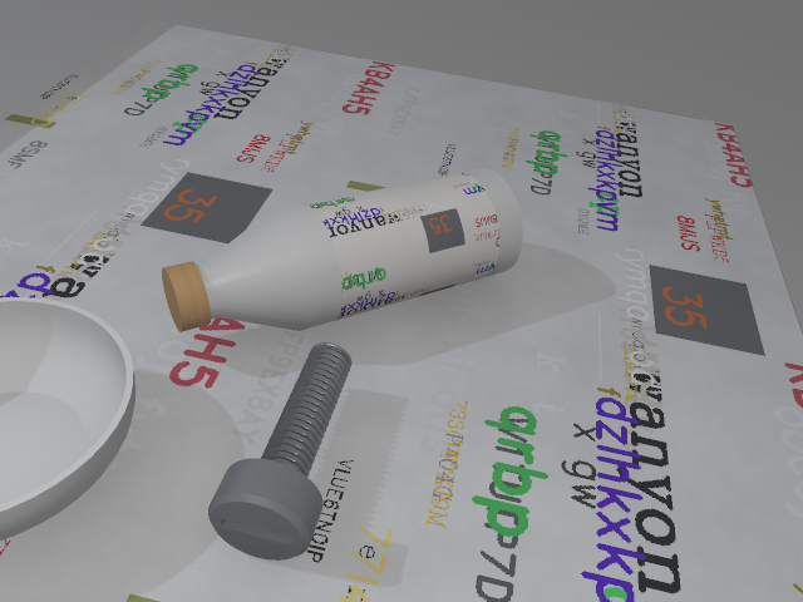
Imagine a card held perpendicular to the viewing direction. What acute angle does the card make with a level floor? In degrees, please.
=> about 50°
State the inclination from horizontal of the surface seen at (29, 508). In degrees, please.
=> about 87°
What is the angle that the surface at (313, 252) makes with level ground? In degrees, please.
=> about 39°
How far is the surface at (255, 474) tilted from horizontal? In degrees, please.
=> about 12°
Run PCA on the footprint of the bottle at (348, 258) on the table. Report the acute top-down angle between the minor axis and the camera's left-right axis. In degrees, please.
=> about 56°
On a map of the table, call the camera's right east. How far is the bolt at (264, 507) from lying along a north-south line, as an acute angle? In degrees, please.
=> about 8°
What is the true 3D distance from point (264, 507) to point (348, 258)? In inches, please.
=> about 5.0 inches
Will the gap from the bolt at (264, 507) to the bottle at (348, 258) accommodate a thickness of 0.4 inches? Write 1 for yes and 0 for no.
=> 1
